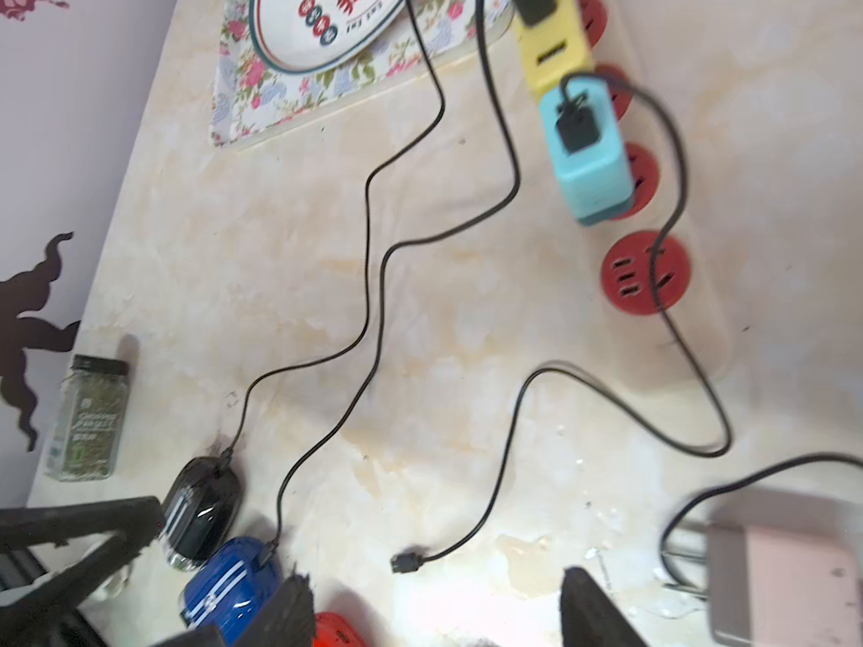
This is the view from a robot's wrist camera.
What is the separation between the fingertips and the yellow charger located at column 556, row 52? 19.2 cm
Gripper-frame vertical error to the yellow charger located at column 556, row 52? Up: 10.6 cm
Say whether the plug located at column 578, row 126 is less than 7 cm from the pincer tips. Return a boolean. False
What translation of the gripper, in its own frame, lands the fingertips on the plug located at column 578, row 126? Right: 5.0 cm / up: 8.2 cm / forward: 11.6 cm
